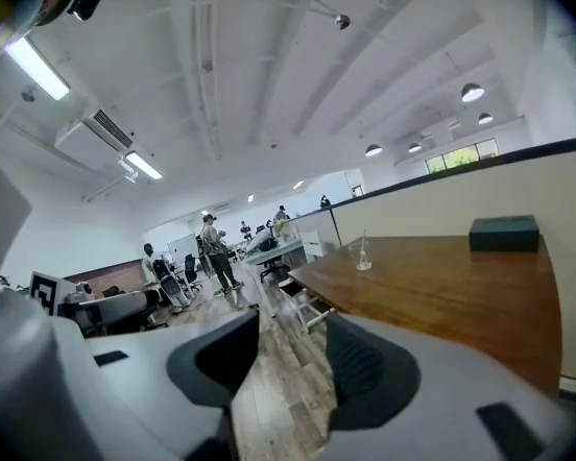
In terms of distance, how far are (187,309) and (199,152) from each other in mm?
3794

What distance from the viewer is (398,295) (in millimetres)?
365

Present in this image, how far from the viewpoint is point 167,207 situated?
3816 mm

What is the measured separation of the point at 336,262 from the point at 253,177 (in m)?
4.265

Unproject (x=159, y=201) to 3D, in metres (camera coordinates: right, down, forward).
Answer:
(-3.663, -0.831, 3.731)

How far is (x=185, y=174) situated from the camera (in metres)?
3.916

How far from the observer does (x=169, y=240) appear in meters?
4.901

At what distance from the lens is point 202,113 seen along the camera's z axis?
226.6 cm

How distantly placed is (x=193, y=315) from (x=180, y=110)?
3.735 m

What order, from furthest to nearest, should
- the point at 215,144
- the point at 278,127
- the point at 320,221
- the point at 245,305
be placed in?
1. the point at 278,127
2. the point at 215,144
3. the point at 245,305
4. the point at 320,221

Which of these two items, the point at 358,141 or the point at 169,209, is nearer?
the point at 169,209

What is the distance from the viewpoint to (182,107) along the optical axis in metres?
2.109

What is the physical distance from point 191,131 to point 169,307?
4.139m

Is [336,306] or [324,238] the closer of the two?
[336,306]

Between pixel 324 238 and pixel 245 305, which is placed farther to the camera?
pixel 245 305

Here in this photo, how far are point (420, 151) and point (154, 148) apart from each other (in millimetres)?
8483

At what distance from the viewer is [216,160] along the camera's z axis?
162.43 inches

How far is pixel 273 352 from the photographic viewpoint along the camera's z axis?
3.794 feet

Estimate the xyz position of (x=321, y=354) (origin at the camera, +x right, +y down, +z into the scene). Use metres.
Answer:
(0.252, 0.931, 0.981)

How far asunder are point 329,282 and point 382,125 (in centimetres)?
654.9

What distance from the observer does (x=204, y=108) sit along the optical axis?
2180 millimetres

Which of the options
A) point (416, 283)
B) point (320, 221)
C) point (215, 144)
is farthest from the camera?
point (215, 144)

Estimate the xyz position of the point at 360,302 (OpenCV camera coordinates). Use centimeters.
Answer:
(21.2, 21.2, 40.9)
